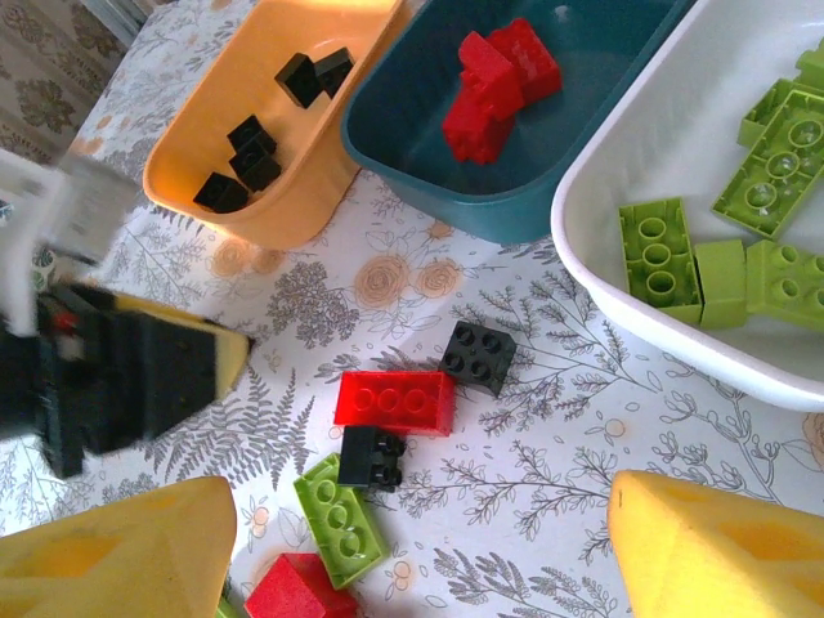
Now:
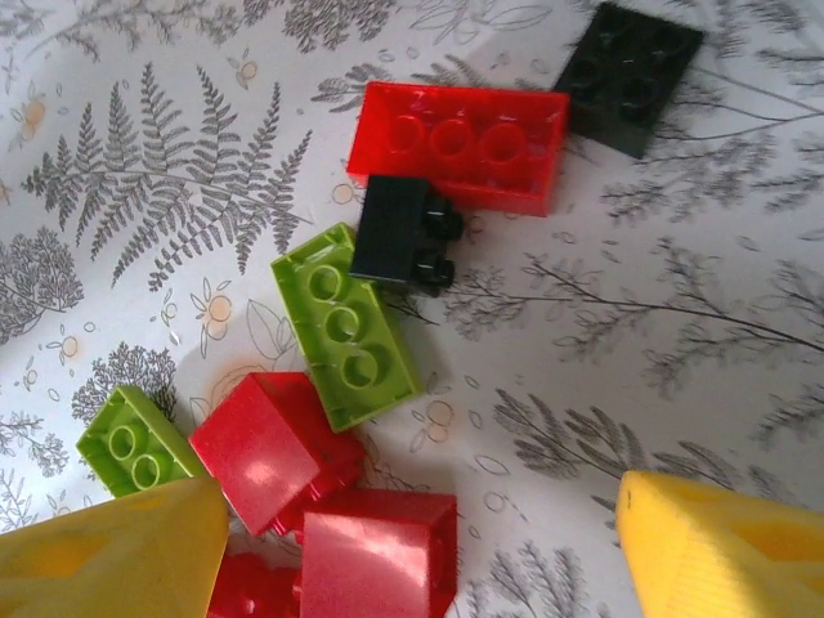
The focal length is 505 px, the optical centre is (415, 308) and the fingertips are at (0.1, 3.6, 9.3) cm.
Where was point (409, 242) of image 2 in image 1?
[368, 462]
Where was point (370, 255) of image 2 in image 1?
[347, 472]
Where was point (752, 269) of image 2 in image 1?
[563, 454]
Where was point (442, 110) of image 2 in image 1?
[382, 384]
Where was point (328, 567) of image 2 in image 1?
out of view
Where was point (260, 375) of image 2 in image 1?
[288, 555]
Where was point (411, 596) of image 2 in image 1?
out of view
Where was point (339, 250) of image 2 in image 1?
[332, 469]
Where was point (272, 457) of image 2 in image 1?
[296, 611]
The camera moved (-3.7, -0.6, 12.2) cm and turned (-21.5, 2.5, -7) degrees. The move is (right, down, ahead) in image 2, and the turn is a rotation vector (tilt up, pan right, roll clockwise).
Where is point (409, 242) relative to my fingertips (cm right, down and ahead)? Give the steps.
Same point in image 1: (368, 462)
Lens distortion: small
Corrected for the turn = (368, 462) rotated by (21.5, -2.5, 7) degrees = (341, 261)
Parallax in x = 341 − 409 = -68 px
Pixels from centre = 341 − 415 = -74 px
Depth = (focal length × move right − pixels from centre × move ahead) ÷ parallax = (505 × (-3.7) − (-74) × 12.2) ÷ (-68) = (-1868.5 − (-902.8)) ÷ (-68) = -965.7 ÷ (-68) = 14.2 cm
Right of the camera = (x − centre x) × depth ÷ focal length = (409 − 415) × 14.2 ÷ 505 = -0.2 cm
Down from the camera = (y − centre y) × depth ÷ focal length = (242 − 308) × 14.2 ÷ 505 = -1.9 cm
From the fingertips = (right, down, depth) − fingertips = (-0.2, -1.9, 14.2) − (0.1, 3.6, 9.3) = (-0.3, -5.5, 4.9) cm
Between the fingers? no
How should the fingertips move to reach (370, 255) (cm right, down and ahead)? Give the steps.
Same point in image 1: (347, 472)
Lens distortion: small
Corrected for the turn = (347, 472) rotated by (21.5, -2.5, 7) degrees = (320, 268)
Parallax in x = 320 − 370 = -50 px
Pixels from centre = 320 − 415 = -95 px
Depth = (focal length × move right − pixels from centre × move ahead) ÷ parallax = (505 × (-3.7) − (-95) × 12.2) ÷ (-50) = (-1868.5 − (-1159)) ÷ (-50) = -709.5 ÷ (-50) = 14.2 cm
Right of the camera = (x − centre x) × depth ÷ focal length = (370 − 415) × 14.2 ÷ 505 = -1.3 cm
Down from the camera = (y − centre y) × depth ÷ focal length = (255 − 308) × 14.2 ÷ 505 = -1.5 cm
From the fingertips = (right, down, depth) − fingertips = (-1.3, -1.5, 14.2) − (0.1, 3.6, 9.3) = (-1.4, -5.1, 4.9) cm
Between the fingers? no
